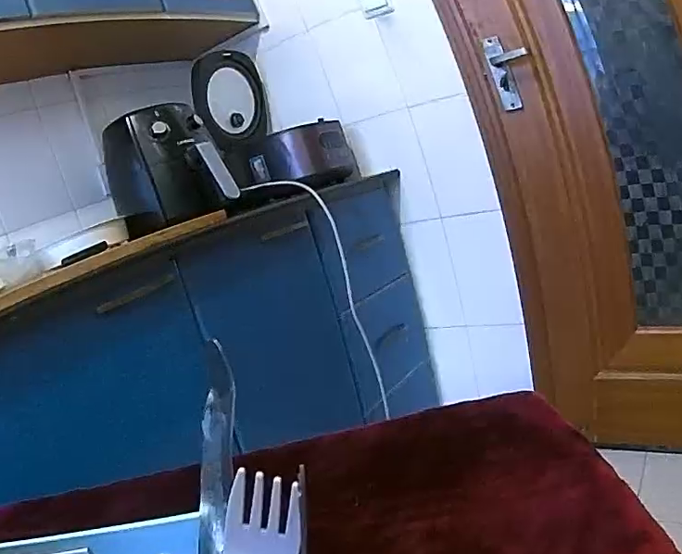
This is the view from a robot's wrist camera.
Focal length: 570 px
Compared with the knife at pixel x=216, y=446, the red blanket at pixel x=485, y=539 is farther from the lens by 116 millimetres.
The nearer to the camera, of the white plastic fork at pixel x=262, y=548 and the wooden door at pixel x=642, y=122, is the white plastic fork.
Looking through the camera, the surface at x=480, y=450 is about 396 millimetres away.
Of the pair the surface at x=271, y=93 and the surface at x=113, y=34, the one farther out is the surface at x=271, y=93.
The surface at x=76, y=213 sits 1287 millimetres from the camera.
